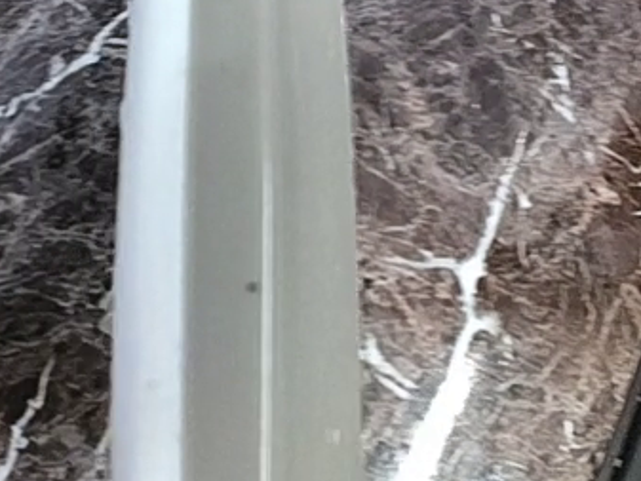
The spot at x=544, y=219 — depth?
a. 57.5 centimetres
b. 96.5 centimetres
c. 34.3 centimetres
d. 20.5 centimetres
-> c
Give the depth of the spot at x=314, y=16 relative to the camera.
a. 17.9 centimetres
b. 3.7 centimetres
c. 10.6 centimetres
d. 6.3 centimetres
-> d
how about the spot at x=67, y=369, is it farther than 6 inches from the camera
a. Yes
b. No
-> a
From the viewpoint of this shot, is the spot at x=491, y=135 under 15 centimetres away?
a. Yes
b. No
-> b
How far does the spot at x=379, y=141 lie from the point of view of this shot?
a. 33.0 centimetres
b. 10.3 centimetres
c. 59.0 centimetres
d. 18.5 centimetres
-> a
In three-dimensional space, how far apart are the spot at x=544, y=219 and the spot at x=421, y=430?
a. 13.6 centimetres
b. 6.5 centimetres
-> a
